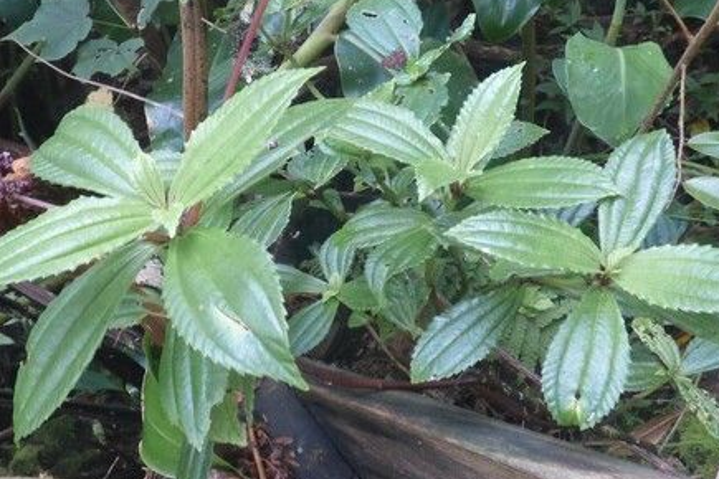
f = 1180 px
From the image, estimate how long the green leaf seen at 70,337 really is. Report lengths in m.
0.133m

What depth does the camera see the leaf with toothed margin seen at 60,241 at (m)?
0.655m

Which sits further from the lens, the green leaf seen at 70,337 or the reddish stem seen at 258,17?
The reddish stem

